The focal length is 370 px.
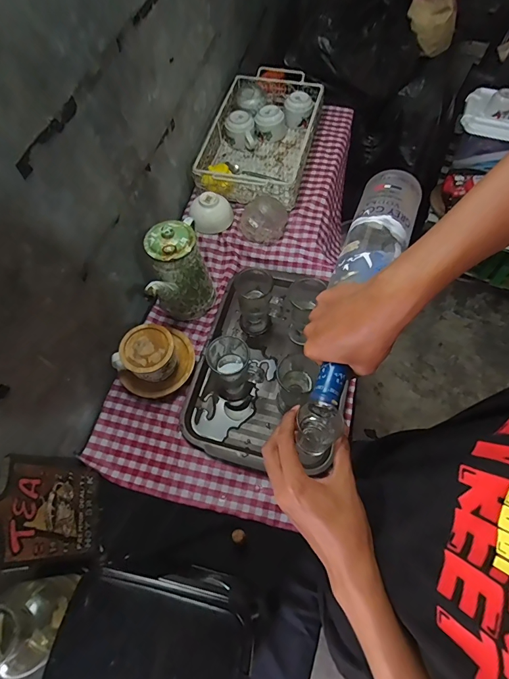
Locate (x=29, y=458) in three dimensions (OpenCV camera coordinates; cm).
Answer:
(-34.7, 18.5, 57.9)

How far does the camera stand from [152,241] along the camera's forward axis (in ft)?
2.296

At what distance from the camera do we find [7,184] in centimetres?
44.7

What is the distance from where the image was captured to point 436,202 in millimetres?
1412

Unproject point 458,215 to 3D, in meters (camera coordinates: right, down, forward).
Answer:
(0.165, -0.101, 0.304)

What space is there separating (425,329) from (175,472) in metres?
1.359

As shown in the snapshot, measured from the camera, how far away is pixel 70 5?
1.582 ft

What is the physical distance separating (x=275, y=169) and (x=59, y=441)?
0.836 metres

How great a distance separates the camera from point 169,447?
72.2 centimetres

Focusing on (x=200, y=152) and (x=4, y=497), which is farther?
(x=200, y=152)

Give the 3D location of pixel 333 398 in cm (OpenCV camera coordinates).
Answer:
(7.6, 5.7, 36.2)

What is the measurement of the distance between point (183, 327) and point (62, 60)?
49.8 cm

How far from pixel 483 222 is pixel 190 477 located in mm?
611

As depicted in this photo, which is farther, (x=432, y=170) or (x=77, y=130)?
(x=432, y=170)

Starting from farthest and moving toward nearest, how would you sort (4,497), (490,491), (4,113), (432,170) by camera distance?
(432,170) > (4,497) > (4,113) > (490,491)

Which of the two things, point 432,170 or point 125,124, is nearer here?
point 125,124

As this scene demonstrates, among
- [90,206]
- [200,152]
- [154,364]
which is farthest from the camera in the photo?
[200,152]

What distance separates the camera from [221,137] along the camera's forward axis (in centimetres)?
105.1

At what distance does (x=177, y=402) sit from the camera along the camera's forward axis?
2.469 feet

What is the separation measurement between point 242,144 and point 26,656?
3.730 ft

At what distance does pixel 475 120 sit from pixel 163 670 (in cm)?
172.8

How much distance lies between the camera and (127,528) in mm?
664

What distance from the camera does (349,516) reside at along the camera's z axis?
33.3 centimetres
